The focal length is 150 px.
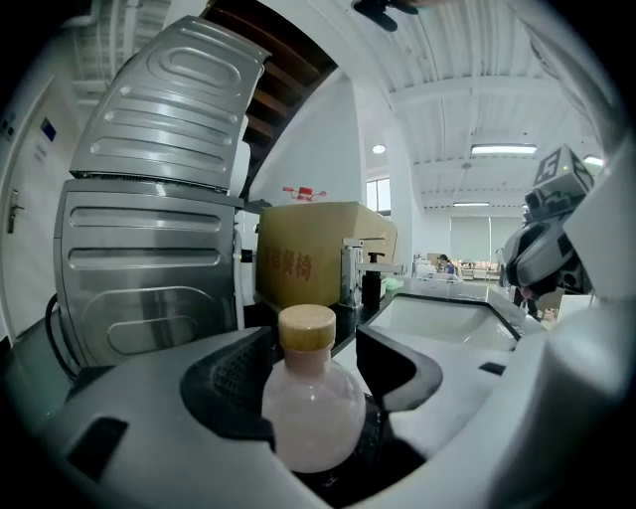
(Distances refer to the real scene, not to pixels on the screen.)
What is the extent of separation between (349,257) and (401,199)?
1.613 m

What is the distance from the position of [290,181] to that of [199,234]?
135.2 centimetres

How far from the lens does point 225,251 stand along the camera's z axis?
403 mm

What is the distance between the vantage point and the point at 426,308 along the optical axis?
1.324ft

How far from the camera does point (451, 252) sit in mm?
4193

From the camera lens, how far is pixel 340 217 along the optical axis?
452mm

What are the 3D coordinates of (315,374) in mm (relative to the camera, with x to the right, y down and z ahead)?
(-1, 81, 86)

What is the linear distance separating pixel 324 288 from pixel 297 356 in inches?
15.87

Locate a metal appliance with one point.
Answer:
(149, 257)

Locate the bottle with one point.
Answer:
(312,413)

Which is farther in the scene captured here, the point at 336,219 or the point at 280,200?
the point at 280,200

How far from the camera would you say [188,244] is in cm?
32.2

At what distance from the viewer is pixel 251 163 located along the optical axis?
5.357 ft

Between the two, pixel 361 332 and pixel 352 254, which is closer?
pixel 361 332

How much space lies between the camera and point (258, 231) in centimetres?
76.7

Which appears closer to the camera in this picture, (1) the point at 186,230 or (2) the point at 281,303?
(1) the point at 186,230

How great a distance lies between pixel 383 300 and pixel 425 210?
5.989 m

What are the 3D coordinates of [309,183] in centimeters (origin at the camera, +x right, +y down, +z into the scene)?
(-7.4, -65.4, 130.6)

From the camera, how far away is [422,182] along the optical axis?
3405 mm
